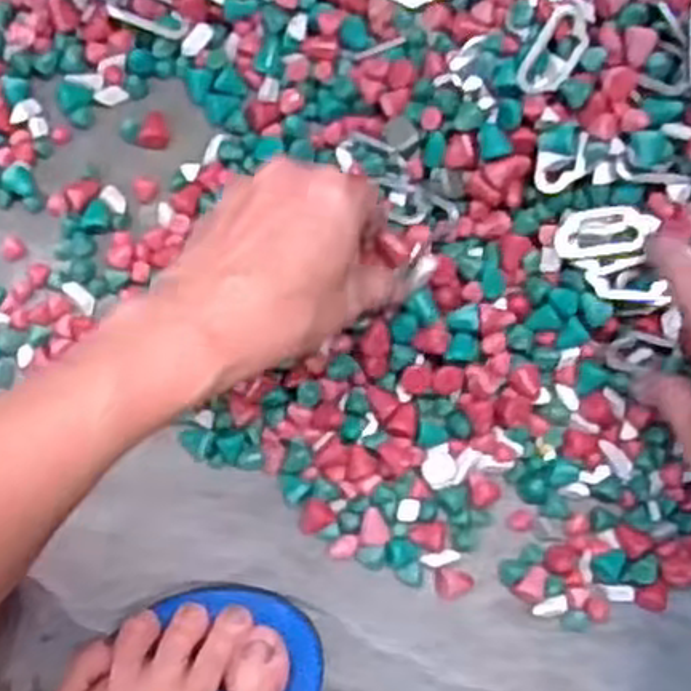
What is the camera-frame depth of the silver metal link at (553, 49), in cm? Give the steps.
Edges: (580, 9), (527, 95)
True span across the view ≈ 4.3 cm
Span in pixels = √((580 - 527)² + (95 - 9)²) = 101 px
Focal length ≈ 1100 px
Distance = focal length · true span / span in pixels = 1100 · 4.3 / 101 = 46.8 cm
